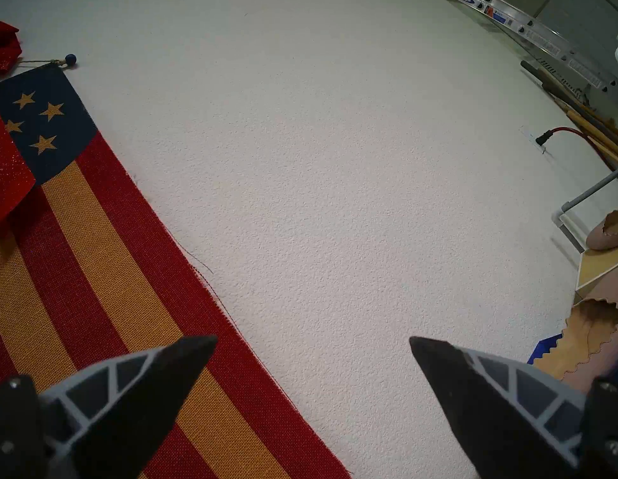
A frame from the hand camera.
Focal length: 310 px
Camera-to-point at (563,287) range? Reply in plain English. Answer: About 0.58 m.
Camera-to-point at (544,29) range? Reply in plain English. Answer: About 1.47 m.
Camera-to-point at (406,33) range? Reply in plain English. Answer: About 1.04 m.
Camera-to-point at (334,106) range? Reply in plain English. Answer: About 0.62 m.
Camera-to-point at (106,312) range? Reply in plain English. Answer: About 0.28 m.
Camera-to-point at (302,192) range? Reply in plain English. Answer: About 0.47 m.
Report the depth value at the point at (557,305). Reply in plain English. Answer: About 0.55 m.
